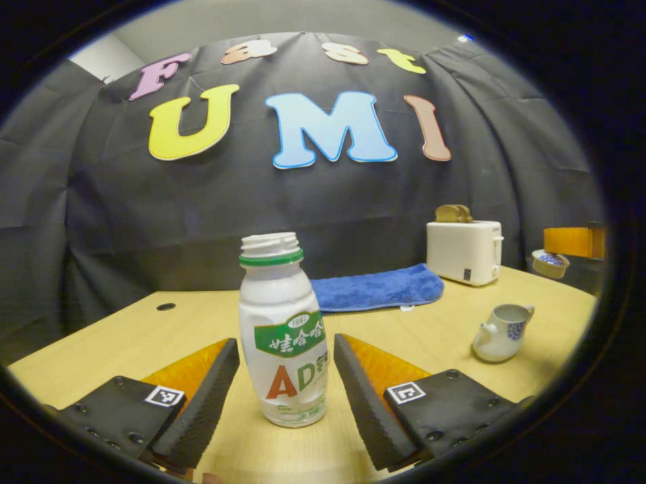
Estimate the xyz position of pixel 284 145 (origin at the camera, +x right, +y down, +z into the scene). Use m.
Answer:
(-0.089, -0.291, 0.511)

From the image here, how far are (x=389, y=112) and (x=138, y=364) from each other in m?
0.94

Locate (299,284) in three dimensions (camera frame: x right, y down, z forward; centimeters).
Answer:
(-1.3, 2.7, 11.9)

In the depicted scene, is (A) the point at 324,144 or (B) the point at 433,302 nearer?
(B) the point at 433,302

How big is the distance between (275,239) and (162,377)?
4.24 inches

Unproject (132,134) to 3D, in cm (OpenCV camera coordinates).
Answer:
(-63.5, -45.2, 43.4)

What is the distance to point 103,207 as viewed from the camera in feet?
1.45

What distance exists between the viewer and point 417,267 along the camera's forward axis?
0.51m

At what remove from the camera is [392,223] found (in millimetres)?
601

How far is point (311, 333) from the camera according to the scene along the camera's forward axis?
116 mm

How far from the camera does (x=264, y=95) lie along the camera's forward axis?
1.599 ft

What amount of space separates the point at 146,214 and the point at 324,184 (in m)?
0.54

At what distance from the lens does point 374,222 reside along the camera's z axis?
59.0 cm

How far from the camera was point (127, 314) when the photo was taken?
1.160ft

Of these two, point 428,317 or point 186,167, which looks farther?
point 186,167

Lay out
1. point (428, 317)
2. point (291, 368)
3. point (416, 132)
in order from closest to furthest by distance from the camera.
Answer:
point (291, 368), point (428, 317), point (416, 132)

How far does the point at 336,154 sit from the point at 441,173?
357 millimetres

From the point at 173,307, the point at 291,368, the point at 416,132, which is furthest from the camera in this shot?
the point at 416,132

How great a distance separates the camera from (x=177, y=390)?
59mm

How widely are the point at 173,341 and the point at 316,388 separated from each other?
1.022 feet

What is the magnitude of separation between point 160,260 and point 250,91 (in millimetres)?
664

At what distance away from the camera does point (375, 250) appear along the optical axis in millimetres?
605

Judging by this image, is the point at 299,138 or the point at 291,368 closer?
the point at 291,368
